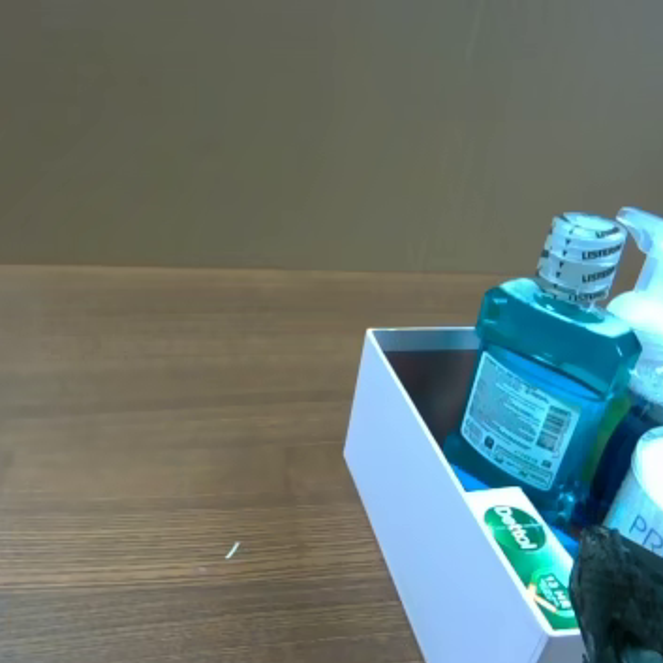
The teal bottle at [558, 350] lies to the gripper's right.
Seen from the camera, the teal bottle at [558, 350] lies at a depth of 28.2 cm.
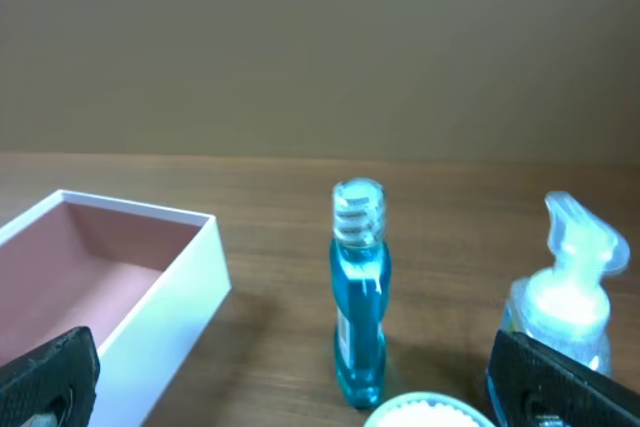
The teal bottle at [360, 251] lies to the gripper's right.
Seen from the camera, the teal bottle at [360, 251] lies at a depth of 24.8 cm.
